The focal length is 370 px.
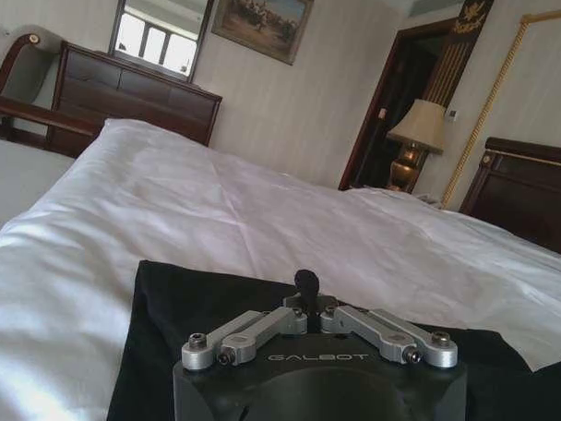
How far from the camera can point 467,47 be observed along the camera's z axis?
2.76 metres

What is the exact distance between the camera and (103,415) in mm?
217

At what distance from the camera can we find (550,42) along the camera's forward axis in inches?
85.79

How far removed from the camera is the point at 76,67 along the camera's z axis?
8.730 ft

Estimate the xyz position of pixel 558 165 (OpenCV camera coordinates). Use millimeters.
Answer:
(1491, -240, 1910)

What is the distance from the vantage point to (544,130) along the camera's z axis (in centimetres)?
207.6

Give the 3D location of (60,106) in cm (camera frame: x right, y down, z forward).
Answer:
(-162.1, -76.5, 271.0)

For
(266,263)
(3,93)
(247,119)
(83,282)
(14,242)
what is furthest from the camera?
(247,119)

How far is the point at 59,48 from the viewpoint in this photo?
8.570ft

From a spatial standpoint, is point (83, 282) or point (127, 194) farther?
point (127, 194)

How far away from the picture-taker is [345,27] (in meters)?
3.61

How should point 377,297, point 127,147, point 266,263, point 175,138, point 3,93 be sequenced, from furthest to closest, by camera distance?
1. point 3,93
2. point 175,138
3. point 127,147
4. point 377,297
5. point 266,263

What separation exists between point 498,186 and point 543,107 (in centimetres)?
51.2

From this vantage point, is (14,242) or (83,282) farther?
(14,242)

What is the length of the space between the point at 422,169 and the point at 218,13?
2226 millimetres

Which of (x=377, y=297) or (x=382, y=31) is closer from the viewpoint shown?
(x=377, y=297)

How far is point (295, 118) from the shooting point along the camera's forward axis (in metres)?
3.75

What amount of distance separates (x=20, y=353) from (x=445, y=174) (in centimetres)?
283.7

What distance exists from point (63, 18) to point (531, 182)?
356.5 centimetres

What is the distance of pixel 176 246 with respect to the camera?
19.93 inches

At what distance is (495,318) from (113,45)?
11.022 feet

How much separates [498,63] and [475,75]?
0.585ft

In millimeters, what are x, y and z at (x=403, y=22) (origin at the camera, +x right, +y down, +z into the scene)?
(1248, -1902, 3678)
